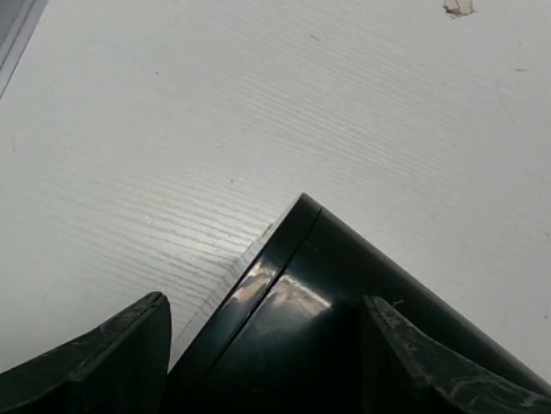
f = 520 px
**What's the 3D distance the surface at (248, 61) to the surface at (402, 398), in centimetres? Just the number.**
30.7

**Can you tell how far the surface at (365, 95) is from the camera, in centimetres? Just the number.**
37.5

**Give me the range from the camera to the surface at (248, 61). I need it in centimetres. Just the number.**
36.4

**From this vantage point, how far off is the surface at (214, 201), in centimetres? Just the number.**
33.8

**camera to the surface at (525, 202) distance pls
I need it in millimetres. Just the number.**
382

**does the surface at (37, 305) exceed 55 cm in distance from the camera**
No.

